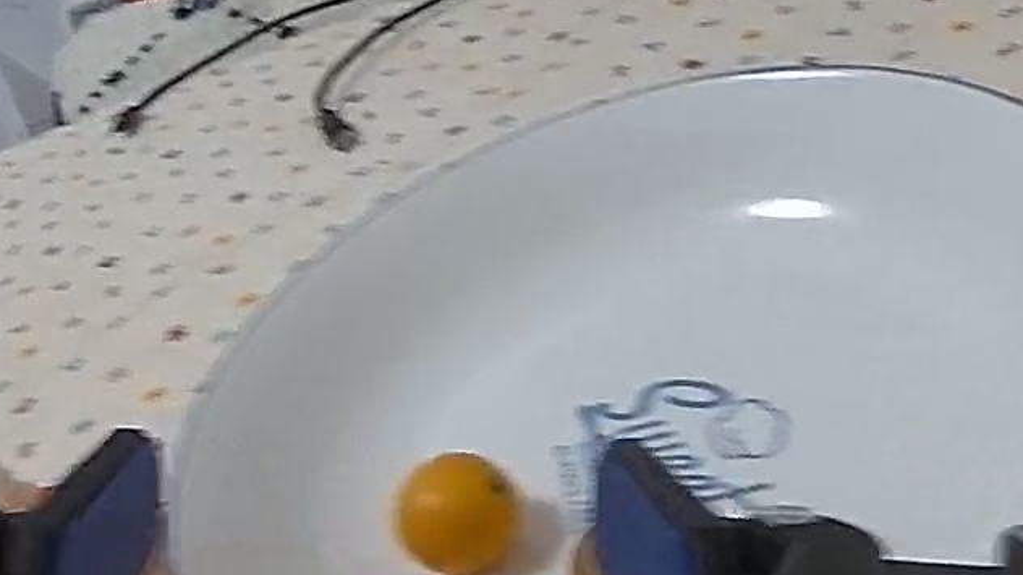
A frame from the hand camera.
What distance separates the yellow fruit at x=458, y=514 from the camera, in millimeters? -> 233mm.
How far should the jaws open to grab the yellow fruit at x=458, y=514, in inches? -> 1.0in.
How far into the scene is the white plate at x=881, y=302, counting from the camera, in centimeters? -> 25.2cm.
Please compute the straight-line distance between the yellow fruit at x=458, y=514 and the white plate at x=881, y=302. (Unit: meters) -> 0.105m.
